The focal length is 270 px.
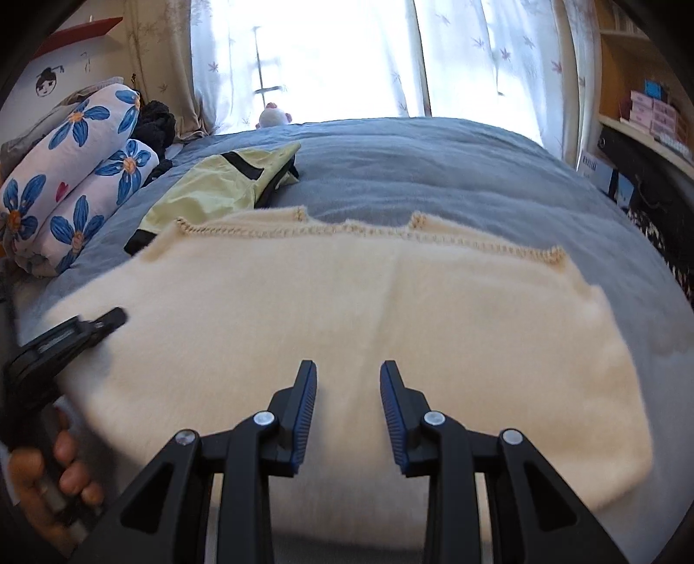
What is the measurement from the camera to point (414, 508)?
0.102 m

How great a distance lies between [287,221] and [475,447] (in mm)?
309

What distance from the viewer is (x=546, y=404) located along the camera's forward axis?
0.143 meters

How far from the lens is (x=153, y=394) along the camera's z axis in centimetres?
14.9

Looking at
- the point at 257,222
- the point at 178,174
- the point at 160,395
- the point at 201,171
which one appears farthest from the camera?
the point at 178,174

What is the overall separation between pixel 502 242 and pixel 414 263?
137 mm

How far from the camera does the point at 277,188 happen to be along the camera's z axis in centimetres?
45.2

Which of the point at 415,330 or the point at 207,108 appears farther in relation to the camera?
the point at 207,108

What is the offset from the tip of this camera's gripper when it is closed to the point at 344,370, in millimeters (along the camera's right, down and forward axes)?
(-4, 8, 35)

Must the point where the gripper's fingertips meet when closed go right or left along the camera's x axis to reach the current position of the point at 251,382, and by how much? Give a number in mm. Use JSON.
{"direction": "left", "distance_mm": 64}

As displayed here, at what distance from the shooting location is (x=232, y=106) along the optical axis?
3.203ft

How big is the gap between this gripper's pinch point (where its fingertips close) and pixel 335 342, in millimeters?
53

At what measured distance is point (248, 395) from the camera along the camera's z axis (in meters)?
0.152

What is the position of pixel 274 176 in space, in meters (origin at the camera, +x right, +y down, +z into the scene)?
(-0.122, -0.202, 0.394)

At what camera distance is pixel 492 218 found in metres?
0.341

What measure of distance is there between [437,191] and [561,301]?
27.6 centimetres

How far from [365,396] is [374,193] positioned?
34.0 cm

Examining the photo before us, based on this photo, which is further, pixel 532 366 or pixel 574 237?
pixel 574 237

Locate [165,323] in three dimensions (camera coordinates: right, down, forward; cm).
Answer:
(-16.5, 2.2, 19.9)

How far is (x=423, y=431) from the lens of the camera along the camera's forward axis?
2.91 inches

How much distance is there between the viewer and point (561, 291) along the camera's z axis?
22.3 centimetres

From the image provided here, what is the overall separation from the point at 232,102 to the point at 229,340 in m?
1.364

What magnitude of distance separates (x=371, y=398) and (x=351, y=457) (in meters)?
0.038

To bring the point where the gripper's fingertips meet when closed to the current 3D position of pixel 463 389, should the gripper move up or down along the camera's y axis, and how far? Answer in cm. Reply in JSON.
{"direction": "down", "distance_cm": 2.3}

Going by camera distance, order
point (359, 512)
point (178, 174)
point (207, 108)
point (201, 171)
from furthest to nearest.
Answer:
point (207, 108) → point (178, 174) → point (201, 171) → point (359, 512)

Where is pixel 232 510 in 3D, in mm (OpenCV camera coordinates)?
(-26, 48, 41)
